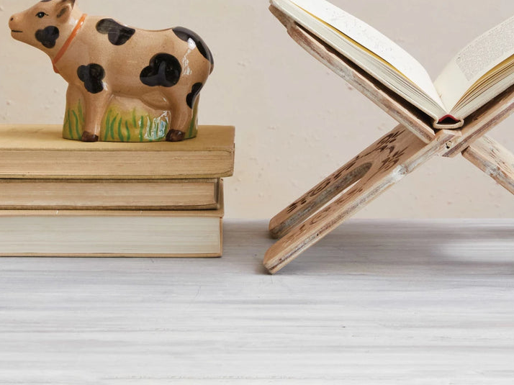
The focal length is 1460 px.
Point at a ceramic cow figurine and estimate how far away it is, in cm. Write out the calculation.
Location: (117, 72)
Endpoints: (11, 16), (196, 111)
Apparent size = √((196 - 11)² + (111 - 16)²) = 208 px
True size ≈ 16.3 cm
Distance = focal length · true size / apparent size = 1460 · 16.3 / 208 = 114.4 cm
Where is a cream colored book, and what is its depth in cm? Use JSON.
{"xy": [471, 62], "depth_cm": 113.0}
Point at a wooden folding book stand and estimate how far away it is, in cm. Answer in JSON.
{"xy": [427, 146], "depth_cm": 106.3}
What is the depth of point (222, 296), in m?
1.047
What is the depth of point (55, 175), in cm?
111.9
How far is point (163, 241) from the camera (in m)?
1.130
